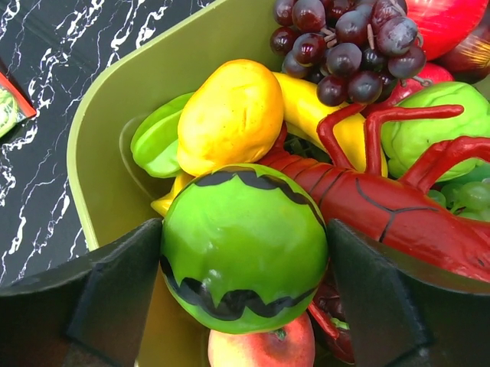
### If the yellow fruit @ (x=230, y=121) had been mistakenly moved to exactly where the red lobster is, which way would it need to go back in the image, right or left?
left

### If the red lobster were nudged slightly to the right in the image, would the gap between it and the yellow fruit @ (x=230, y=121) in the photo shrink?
no

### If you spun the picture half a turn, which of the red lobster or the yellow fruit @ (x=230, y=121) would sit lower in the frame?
the yellow fruit

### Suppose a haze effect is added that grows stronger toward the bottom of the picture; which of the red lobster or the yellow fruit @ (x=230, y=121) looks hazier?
the red lobster

